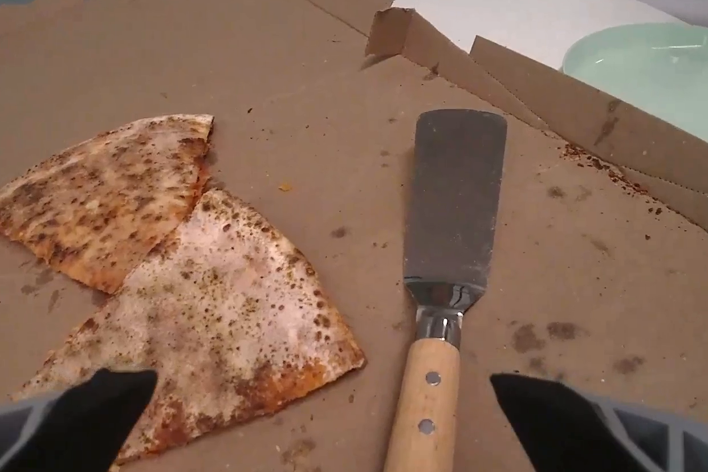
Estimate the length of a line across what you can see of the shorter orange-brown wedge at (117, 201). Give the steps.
Actual span: about 14.2 cm
Edge pixels: (35, 255), (209, 141)
Apparent span = sqrt((209 - 35)^2 + (255 - 141)^2) = 208 px
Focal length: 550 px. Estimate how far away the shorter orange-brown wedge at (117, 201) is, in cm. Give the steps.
Distance = focal length * actual span / apparent span = 550 * 14.2 / 208 = 37.5 cm
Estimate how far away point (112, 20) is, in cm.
66.8
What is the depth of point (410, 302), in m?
0.27
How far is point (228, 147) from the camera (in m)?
0.41
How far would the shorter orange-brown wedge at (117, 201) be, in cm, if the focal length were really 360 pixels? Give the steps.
Distance = focal length * actual span / apparent span = 360 * 14.2 / 208 = 24.6 cm
